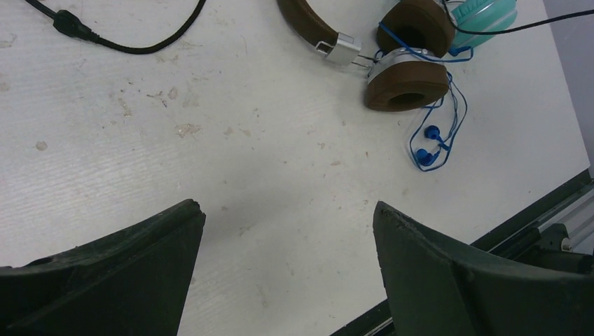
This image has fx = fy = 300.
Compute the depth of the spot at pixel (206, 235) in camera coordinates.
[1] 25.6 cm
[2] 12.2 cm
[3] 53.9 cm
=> 1
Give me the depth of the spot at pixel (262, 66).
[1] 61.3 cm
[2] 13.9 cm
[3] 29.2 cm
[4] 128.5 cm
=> 3
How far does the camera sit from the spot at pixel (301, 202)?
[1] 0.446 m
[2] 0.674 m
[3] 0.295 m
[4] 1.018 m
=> 3
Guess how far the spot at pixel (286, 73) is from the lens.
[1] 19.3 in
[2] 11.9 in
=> 2
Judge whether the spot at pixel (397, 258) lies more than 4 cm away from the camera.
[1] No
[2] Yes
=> 2
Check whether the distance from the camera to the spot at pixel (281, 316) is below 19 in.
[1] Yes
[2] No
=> 1
